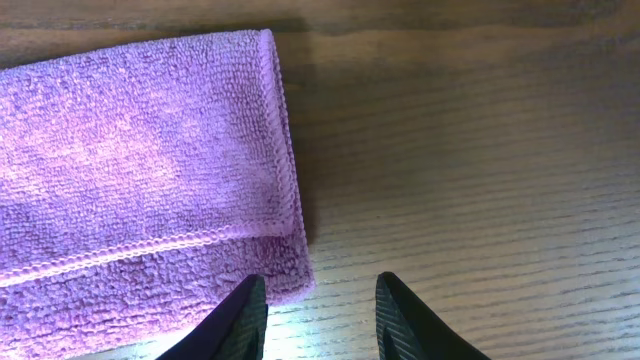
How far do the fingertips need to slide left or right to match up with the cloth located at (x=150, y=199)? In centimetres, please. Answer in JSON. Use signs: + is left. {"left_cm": 5.7}
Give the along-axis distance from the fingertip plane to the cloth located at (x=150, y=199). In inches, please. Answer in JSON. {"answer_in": 1.0}
